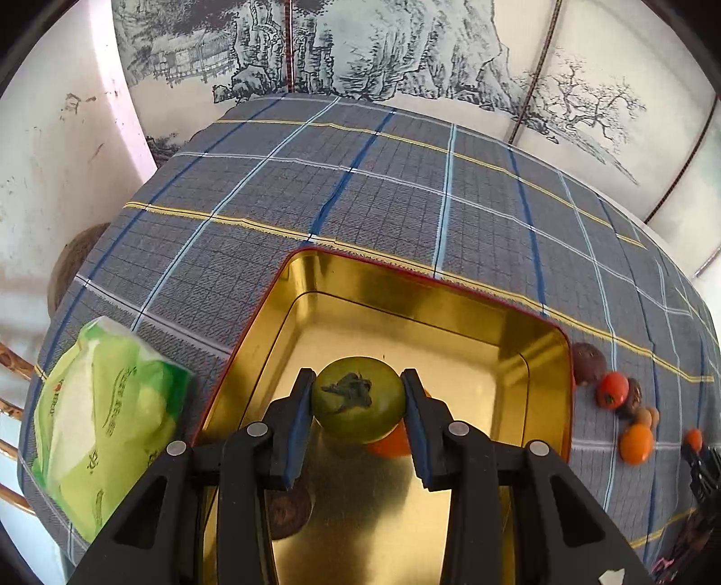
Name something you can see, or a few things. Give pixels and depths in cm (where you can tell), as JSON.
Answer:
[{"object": "orange fruit", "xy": [391, 443], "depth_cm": 12.8}, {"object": "green packet", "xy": [104, 428]}, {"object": "green tomato", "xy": [356, 398], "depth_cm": 9.0}, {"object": "gold tin", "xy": [545, 360], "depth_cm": 14.7}]

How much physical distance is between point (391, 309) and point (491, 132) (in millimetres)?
546

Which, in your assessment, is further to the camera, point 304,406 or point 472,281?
point 472,281

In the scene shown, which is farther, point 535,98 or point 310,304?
point 535,98

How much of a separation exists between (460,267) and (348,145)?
0.209 metres

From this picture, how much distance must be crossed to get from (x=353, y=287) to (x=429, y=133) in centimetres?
31.9

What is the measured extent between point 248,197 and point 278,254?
0.084m

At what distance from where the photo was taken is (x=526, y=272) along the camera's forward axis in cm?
21.9

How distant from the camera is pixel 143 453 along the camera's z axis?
9.2 cm

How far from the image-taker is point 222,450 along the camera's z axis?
0.066 meters

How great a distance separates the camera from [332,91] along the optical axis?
44.7 cm

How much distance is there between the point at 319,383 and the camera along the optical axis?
0.320ft

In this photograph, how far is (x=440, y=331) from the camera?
0.182 m

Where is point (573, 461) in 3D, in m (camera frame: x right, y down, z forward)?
(0.161, 0.117, 0.136)

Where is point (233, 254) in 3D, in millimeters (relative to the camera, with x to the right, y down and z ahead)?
(-100, -41, 203)

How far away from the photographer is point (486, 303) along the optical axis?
0.473 ft

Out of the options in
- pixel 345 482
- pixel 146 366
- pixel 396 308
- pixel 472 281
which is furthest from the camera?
pixel 472 281

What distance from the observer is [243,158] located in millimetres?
277
